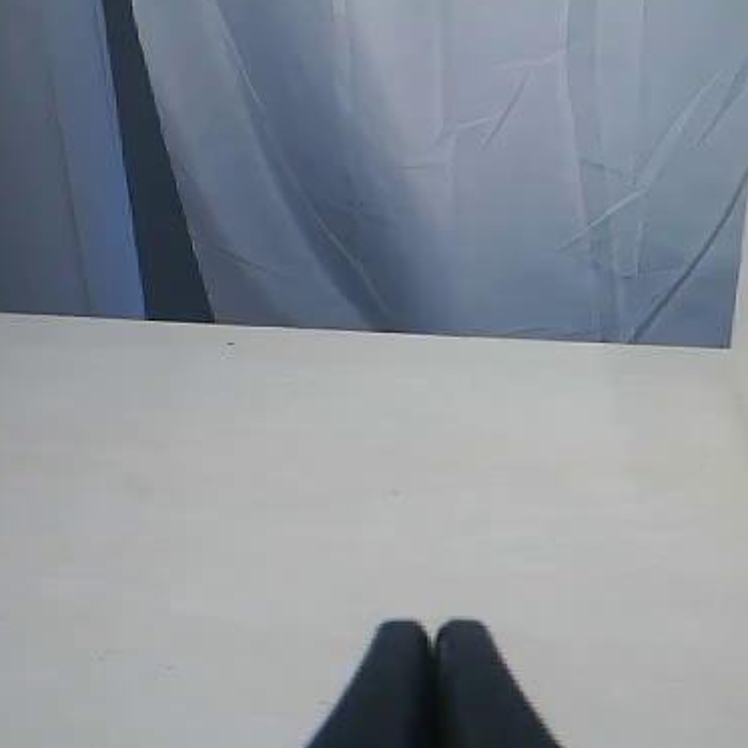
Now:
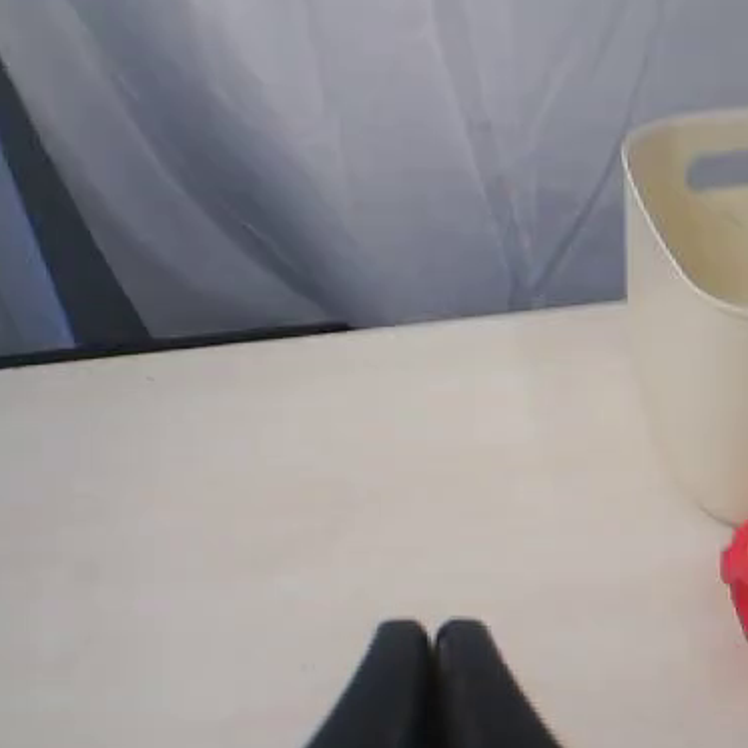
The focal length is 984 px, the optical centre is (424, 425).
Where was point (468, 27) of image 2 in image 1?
[597, 62]
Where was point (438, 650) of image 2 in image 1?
on the gripper
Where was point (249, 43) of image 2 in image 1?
[380, 54]
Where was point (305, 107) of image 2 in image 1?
[423, 125]
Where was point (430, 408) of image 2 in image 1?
[510, 402]
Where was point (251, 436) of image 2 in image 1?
[320, 401]
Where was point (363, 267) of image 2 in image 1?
[451, 299]
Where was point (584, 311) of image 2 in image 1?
[681, 346]
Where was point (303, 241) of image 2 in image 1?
[395, 266]
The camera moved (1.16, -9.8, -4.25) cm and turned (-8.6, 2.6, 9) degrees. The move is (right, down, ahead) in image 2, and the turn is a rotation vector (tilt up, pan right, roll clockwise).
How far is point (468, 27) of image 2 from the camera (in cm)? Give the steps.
Match in image 1: (597, 62)
Lens distortion: small
Without the rotation = (597, 62) rotated by (8.6, -2.6, -9) degrees = (488, -135)
Parallax in y = -135 − 27 = -162 px
Pixels from centre = -135 − 425 = -560 px
Depth = (focal length × move down − pixels from centre × move ahead) ÷ parallax = (984 × (-9.8) − (-560) × (-4.25)) ÷ (-162) = (-9643.2 − 2380) ÷ (-162) = -12023.2 ÷ (-162) = 74.2 cm
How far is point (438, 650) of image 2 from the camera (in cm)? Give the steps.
Match in image 1: it moves with the camera, so can't triangulate
Depth by eye ≈ 10.7 cm
